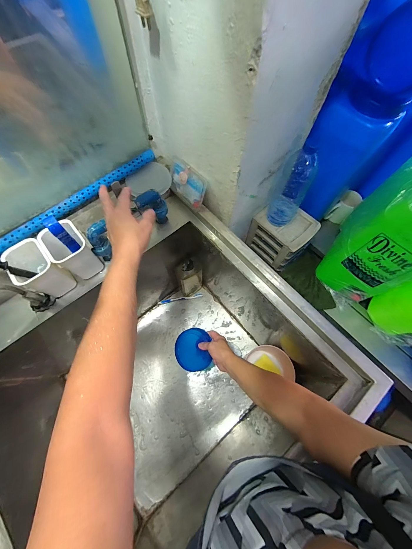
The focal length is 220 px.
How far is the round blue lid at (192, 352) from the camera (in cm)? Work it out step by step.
Edge pixels: (192, 327), (192, 372)
True span parallel to the image plane ≈ 13.3 cm
Span in pixels = 372 - 327 = 45 px
Depth = focal length * true span / span in pixels = 220 * 13.3 / 45 = 65.0 cm
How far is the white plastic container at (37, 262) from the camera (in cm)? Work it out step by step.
Edge pixels: (10, 248), (61, 297)
True span parallel to the image plane ≈ 15.1 cm
Span in pixels = sqrt((61 - 10)^2 + (297 - 248)^2) = 71 px
Depth = focal length * true span / span in pixels = 220 * 15.1 / 71 = 46.8 cm
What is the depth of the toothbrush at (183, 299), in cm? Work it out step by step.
Edge pixels: (158, 303), (202, 295)
True span parallel to the image plane ≈ 18.3 cm
Span in pixels = sqrt((202 - 158)^2 + (303 - 295)^2) = 45 px
Depth = focal length * true span / span in pixels = 220 * 18.3 / 45 = 89.5 cm
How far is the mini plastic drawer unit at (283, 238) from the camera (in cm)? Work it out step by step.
Edge pixels: (301, 209), (258, 255)
True span parallel to the image plane ≈ 21.0 cm
Span in pixels = sqrt((301 - 258)^2 + (255 - 209)^2) = 63 px
Depth = focal length * true span / span in pixels = 220 * 21.0 / 63 = 73.3 cm
